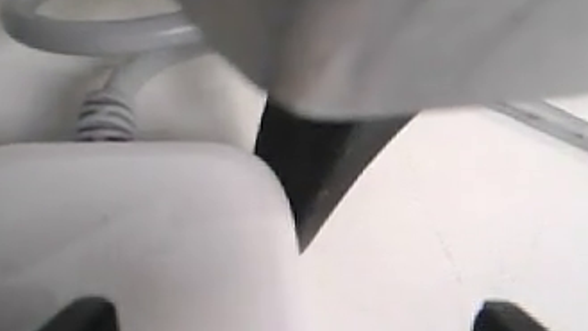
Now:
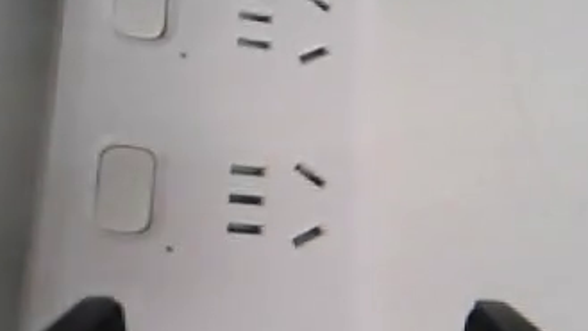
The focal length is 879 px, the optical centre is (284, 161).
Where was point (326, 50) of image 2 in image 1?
out of view
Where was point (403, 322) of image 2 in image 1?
out of view
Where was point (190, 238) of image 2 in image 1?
out of view
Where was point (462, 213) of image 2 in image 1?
out of view
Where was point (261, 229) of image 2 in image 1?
out of view
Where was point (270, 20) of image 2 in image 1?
out of view
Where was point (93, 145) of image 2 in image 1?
out of view
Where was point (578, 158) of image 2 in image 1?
out of view
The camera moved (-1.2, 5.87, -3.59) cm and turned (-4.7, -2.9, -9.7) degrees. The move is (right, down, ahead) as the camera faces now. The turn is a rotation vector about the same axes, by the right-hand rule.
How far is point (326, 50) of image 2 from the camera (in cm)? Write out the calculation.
In image 1: out of view, so can't triangulate
Estimated depth: about 20.2 cm
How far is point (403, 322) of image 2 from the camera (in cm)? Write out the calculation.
In image 1: out of view, so can't triangulate
Estimated depth: about 22.2 cm
